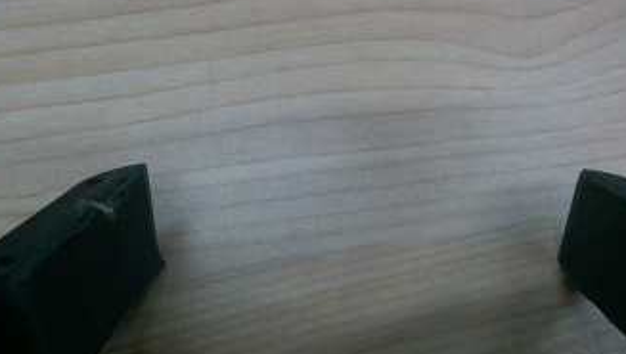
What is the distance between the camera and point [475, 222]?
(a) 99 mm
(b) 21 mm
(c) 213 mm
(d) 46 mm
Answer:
a
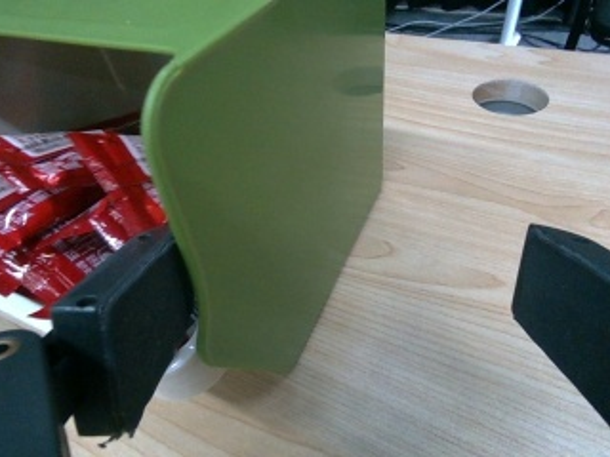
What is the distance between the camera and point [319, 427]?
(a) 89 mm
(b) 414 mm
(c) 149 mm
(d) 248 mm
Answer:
c
